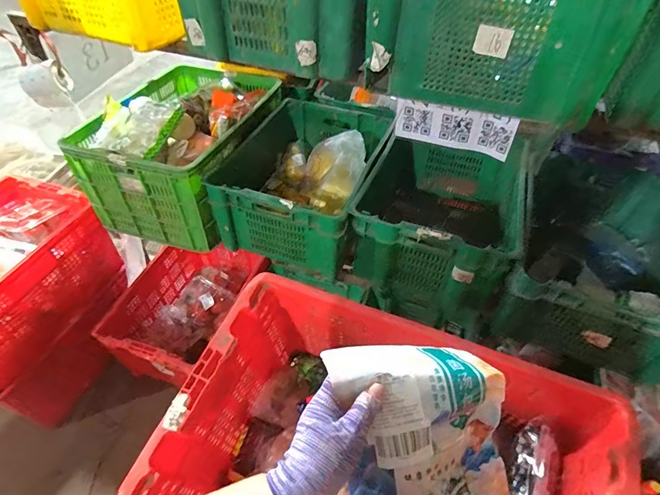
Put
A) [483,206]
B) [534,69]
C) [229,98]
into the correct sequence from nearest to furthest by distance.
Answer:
1. [534,69]
2. [229,98]
3. [483,206]

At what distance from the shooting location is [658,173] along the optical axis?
1.087 m

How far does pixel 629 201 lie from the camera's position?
1.145 metres

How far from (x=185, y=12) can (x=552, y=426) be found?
1.018 meters

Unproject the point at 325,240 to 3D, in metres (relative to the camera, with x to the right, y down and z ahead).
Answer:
(-0.011, -0.019, 1.038)

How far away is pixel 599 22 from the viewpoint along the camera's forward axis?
20.75 inches

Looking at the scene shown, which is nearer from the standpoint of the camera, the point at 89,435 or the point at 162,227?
the point at 162,227

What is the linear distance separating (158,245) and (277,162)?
0.988 metres

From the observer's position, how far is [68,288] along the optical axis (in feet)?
4.390

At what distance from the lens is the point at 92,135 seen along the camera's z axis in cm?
114.1

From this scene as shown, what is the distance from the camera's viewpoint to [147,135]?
1.070 m

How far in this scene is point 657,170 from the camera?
108.6cm

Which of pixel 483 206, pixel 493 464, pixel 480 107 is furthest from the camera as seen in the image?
pixel 483 206

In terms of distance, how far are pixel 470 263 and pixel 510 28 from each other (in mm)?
494

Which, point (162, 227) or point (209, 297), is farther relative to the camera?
point (209, 297)

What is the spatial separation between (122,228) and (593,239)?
1430 mm

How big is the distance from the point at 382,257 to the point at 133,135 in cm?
77.1

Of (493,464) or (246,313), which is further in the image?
(246,313)

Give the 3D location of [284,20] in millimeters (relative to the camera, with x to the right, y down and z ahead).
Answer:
(-85, -420, 736)

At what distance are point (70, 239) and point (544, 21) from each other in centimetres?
132.5

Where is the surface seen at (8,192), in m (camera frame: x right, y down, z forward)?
(-1.094, -0.186, 1.352)

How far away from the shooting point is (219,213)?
3.669 feet

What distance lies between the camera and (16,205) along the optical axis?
1318 millimetres
